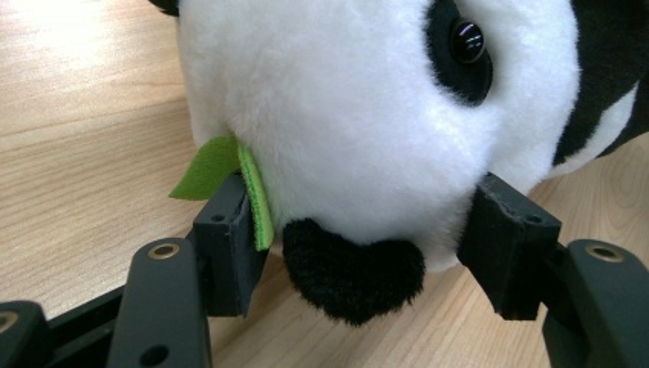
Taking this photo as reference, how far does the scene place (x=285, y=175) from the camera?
3.42 inches

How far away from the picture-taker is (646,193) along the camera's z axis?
0.273 m

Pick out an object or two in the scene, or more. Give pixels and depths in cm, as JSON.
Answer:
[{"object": "green felt leaf", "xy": [210, 164], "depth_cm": 9.6}, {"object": "white muzzle", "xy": [368, 115], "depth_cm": 8.2}]

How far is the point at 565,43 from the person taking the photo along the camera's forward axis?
9.3 centimetres

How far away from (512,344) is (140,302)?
155mm

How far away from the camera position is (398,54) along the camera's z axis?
0.082 m

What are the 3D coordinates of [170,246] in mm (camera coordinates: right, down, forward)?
(-32, 13, 70)

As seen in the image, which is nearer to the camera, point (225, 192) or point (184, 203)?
point (225, 192)

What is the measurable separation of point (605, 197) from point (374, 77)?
0.851 ft

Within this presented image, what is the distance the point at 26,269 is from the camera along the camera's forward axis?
0.098 metres

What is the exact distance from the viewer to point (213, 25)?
0.293 ft

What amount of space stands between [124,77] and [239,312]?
0.126m

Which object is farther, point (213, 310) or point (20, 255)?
point (20, 255)

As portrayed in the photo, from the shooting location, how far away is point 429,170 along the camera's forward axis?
0.285ft

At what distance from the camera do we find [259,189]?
0.083 m

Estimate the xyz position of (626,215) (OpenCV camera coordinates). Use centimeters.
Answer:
(22.3, 2.3, 24.4)

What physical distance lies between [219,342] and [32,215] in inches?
2.86

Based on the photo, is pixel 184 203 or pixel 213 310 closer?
pixel 213 310
